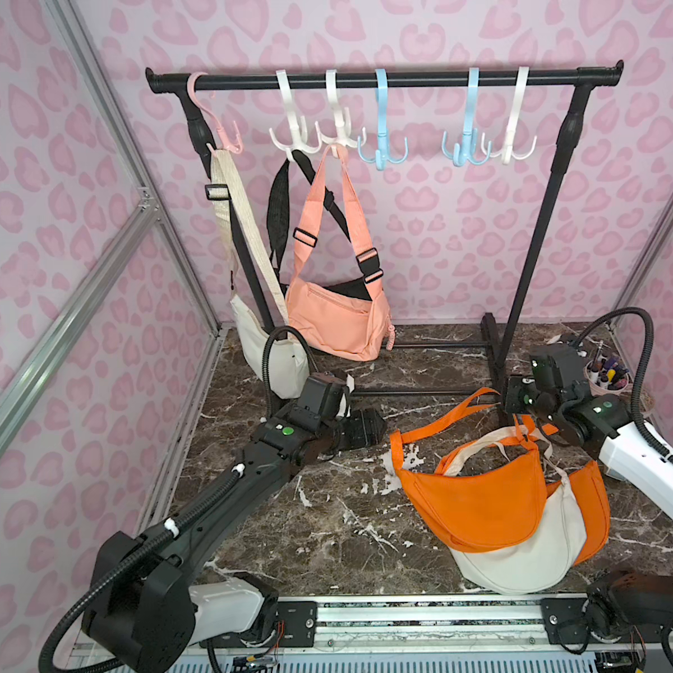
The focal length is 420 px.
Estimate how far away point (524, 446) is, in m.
0.941
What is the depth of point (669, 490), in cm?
47.2
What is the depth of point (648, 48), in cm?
76.2
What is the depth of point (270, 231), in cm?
78.1
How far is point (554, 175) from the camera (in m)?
0.699
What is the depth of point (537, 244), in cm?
80.5
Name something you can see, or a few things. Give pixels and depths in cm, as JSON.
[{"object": "pink plastic hook", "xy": [237, 148], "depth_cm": 65.8}]
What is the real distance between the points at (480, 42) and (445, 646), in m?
1.079
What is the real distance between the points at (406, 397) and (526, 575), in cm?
46.8
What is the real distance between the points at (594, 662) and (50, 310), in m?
1.091
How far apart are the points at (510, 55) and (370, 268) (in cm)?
46.9
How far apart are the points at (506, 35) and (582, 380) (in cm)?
63.5
